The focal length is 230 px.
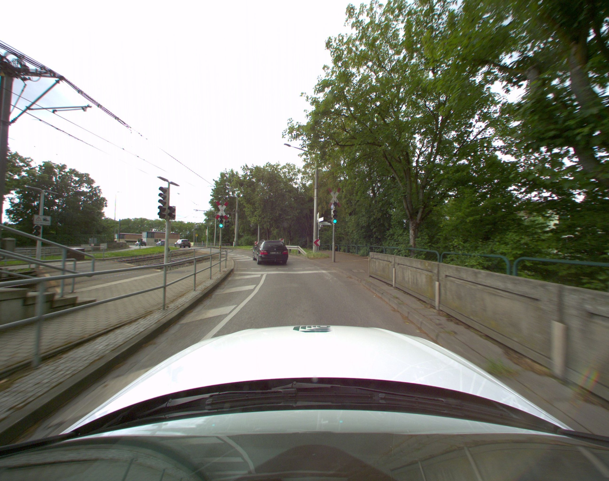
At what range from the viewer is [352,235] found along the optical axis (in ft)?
75.5

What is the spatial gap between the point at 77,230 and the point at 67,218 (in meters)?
5.20

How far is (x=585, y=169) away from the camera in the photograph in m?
4.02

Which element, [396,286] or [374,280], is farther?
[374,280]

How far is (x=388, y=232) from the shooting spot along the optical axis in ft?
51.1

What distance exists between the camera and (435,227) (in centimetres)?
1283

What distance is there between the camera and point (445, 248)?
1066 cm

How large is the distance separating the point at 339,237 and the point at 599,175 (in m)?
33.4

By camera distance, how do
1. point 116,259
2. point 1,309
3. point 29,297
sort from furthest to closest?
1. point 116,259
2. point 29,297
3. point 1,309

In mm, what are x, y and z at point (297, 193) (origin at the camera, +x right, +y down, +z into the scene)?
(-1829, -7575, 38173)

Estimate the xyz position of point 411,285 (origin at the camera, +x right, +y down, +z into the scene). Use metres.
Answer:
(2.43, 1.08, 5.36)

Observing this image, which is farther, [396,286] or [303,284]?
[303,284]

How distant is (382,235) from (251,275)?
10.5 m

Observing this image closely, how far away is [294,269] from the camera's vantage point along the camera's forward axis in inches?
454

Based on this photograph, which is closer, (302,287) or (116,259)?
(302,287)

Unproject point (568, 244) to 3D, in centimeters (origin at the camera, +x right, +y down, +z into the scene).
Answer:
(637, 13, 558)

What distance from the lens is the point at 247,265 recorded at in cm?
1311

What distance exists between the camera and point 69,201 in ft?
83.9

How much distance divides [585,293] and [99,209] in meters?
42.7

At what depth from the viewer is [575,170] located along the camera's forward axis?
4.19 m

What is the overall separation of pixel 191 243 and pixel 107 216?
52.6 ft

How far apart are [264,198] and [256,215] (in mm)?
6023

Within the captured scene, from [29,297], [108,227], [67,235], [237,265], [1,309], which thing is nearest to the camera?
[1,309]
